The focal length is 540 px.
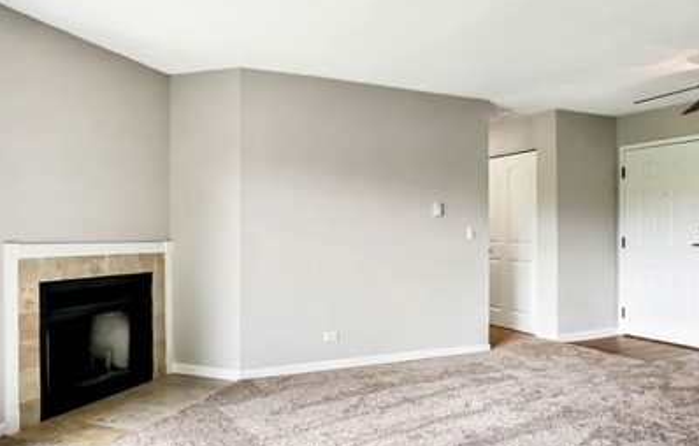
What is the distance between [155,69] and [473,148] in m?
2.88

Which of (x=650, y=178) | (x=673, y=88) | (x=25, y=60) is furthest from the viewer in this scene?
(x=650, y=178)

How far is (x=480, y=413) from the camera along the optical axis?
3379 mm

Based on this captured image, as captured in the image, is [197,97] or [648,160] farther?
[648,160]

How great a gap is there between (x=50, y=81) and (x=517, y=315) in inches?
198

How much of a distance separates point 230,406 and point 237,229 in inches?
52.3

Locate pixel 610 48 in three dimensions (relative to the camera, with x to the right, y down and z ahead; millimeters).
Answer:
(1779, -1192, 3745)

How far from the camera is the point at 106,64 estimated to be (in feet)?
12.3

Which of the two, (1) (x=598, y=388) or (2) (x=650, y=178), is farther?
(2) (x=650, y=178)

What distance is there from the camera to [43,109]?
3243 millimetres

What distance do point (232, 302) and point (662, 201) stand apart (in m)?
4.42

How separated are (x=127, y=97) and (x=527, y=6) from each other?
9.04 feet

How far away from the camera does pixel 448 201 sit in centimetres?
503

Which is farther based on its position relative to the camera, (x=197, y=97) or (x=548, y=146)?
(x=548, y=146)

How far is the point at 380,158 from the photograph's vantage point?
4711 mm

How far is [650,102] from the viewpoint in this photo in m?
5.36

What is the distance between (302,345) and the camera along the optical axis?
14.3 ft

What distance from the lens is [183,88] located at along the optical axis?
4.34m

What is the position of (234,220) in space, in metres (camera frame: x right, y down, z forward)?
(-0.89, -0.02, 4.19)

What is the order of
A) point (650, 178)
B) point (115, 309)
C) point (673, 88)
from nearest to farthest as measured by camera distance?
point (115, 309) → point (673, 88) → point (650, 178)

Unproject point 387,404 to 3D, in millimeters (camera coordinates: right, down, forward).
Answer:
(245, 1190, 3541)

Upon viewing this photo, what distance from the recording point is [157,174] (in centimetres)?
420

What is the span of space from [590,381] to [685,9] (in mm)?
2588
